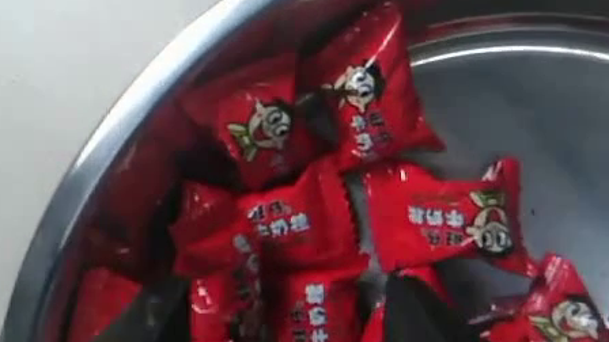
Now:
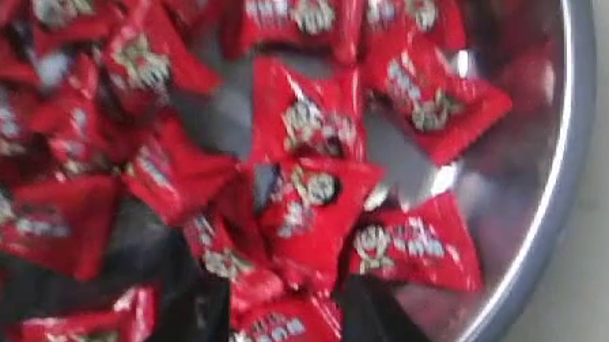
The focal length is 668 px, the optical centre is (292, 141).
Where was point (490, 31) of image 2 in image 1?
out of view
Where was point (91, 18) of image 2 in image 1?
out of view
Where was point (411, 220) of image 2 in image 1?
out of view
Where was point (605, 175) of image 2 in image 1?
out of view
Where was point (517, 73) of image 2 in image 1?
out of view
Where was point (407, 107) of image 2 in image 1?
out of view
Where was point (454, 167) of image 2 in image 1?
out of view
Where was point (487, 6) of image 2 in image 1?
out of view
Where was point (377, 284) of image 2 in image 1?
on the gripper
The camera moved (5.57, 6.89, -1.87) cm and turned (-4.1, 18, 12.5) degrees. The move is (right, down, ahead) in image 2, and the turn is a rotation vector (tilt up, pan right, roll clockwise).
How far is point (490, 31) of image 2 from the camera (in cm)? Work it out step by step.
Match in image 1: out of view, so can't triangulate
Estimated depth ≈ 19.6 cm
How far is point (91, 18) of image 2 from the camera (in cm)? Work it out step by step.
Match in image 1: out of view, so can't triangulate
Estimated depth ≈ 18.0 cm
